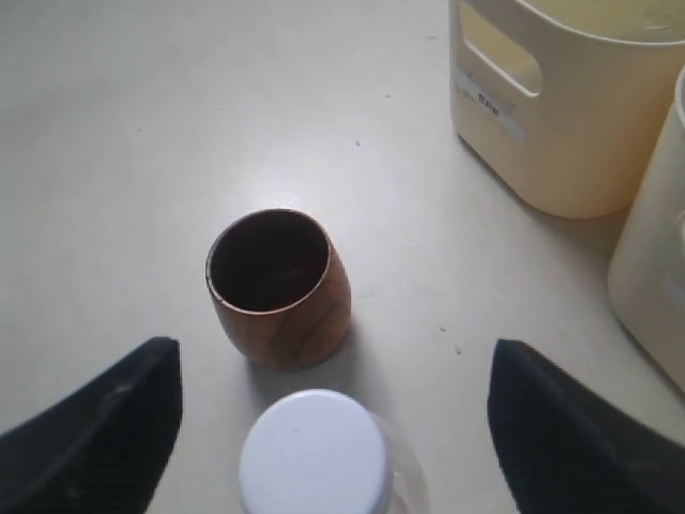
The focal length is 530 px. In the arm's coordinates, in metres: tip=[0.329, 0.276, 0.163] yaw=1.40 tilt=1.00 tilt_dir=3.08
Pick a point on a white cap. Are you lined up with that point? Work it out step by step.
White cap: at (315, 457)
Spot straight below the gripper: (352, 410)
Error right in the picture ≈ -0.009 m
Error up in the picture ≈ -0.012 m
Picture right, in the arm's axes = (cos(yaw), sin(yaw)) = (cos(1.40), sin(1.40)) = (0.170, 0.985)
Picture up, in the arm's axes = (-sin(yaw), cos(yaw)) = (-0.985, 0.170)
Move = error right × picture right + error up × picture up = -0.009 × (0.170, 0.985) + (-0.012) × (-0.985, 0.170) = (0.010, -0.011) m
New position = tip + move = (0.329, 0.276) + (0.010, -0.011) = (0.339, 0.265) m
Distance to move = √(0.010² + (-0.011)²) = 0.015 m
Lined up (within 0.02 m)? 0.015 < 0.02, so yes
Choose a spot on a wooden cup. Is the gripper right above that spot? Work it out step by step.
Wooden cup: at (274, 272)
Spot straight below the gripper: (352, 410)
Error right in the picture ≈ -0.061 m
Error up in the picture ≈ 0.121 m
Picture right, in the arm's axes = (cos(yaw), sin(yaw)) = (cos(1.40), sin(1.40)) = (0.170, 0.985)
Picture up, in the arm's axes = (-sin(yaw), cos(yaw)) = (-0.985, 0.170)
Move = error right × picture right + error up × picture up = -0.061 × (0.170, 0.985) + 0.121 × (-0.985, 0.170) = (-0.130, -0.040) m
New position = tip + move = (0.329, 0.276) + (-0.130, -0.040) = (0.199, 0.236) m
Distance to move = √((-0.130)² + (-0.040)²) = 0.136 m
Lined up (within 0.02 m)? 0.136 ≥ 0.02, so no
